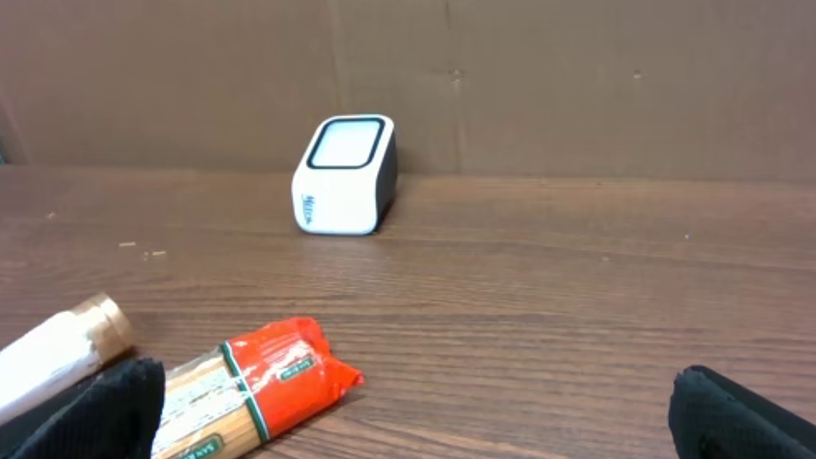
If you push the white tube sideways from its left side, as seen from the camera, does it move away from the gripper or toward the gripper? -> toward the gripper
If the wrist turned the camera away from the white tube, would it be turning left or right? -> right
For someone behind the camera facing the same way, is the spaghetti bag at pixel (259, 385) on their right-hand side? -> no
